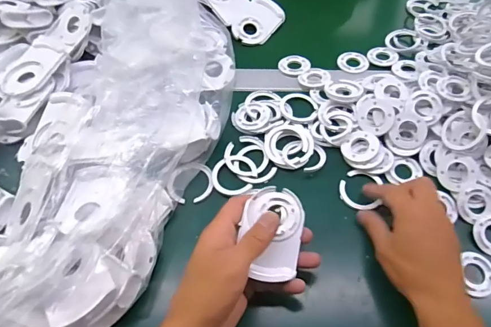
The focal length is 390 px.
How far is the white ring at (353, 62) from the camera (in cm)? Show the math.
Edge pixels: (336, 63), (369, 63)
Real span: about 4.7 cm
Apparent span = 369 - 336 = 33 px
Depth = focal length * real span / apparent span = 390 * 4.7 / 33 = 55.5 cm
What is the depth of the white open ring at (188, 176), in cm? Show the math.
Edge pixels: (166, 184), (213, 184)
Real span: about 5.3 cm
Apparent span = 213 - 166 = 47 px
Depth = focal length * real span / apparent span = 390 * 5.3 / 47 = 44.0 cm
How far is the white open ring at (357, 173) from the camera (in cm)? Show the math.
Edge pixels: (339, 183), (382, 183)
Real span: about 4.9 cm
Apparent span = 382 - 339 = 43 px
Depth = focal length * real span / apparent span = 390 * 4.9 / 43 = 44.4 cm
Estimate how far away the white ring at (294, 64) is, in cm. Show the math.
Edge pixels: (277, 66), (311, 66)
Real span: about 4.7 cm
Apparent span = 311 - 277 = 34 px
Depth = focal length * real span / apparent span = 390 * 4.7 / 34 = 53.9 cm
